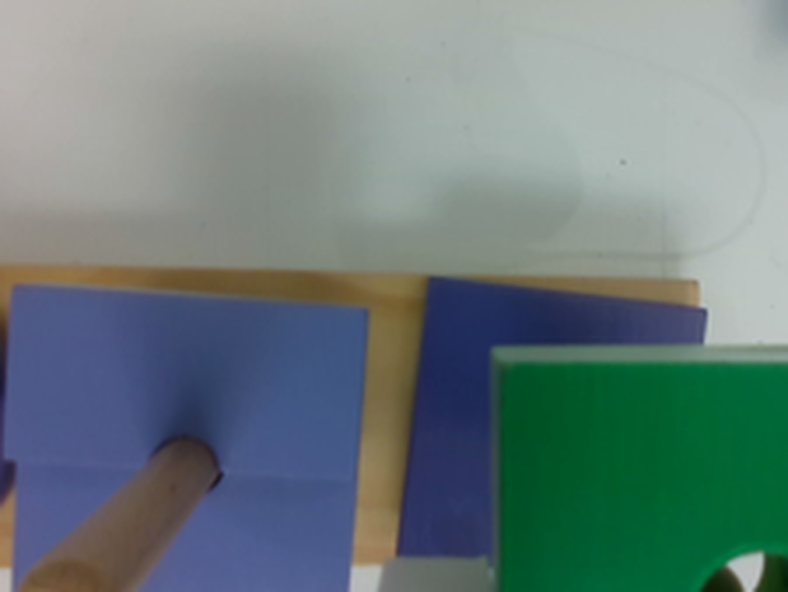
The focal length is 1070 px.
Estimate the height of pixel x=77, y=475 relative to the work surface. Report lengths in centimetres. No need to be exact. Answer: Its height is 9 cm.
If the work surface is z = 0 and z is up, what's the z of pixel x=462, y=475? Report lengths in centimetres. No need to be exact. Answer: Its height is 3 cm.
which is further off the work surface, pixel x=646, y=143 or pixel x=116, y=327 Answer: Pixel x=116, y=327 is higher.
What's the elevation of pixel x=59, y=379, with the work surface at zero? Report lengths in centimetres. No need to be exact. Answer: It's 9 cm up.
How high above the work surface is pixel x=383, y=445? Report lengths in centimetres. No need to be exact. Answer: Its height is 2 cm.
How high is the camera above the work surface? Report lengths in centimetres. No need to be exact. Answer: The camera is at 33 cm.
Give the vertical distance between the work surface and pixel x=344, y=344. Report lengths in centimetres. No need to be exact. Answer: Its height is 9 cm.
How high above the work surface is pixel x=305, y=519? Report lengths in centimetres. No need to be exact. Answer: Its height is 8 cm.
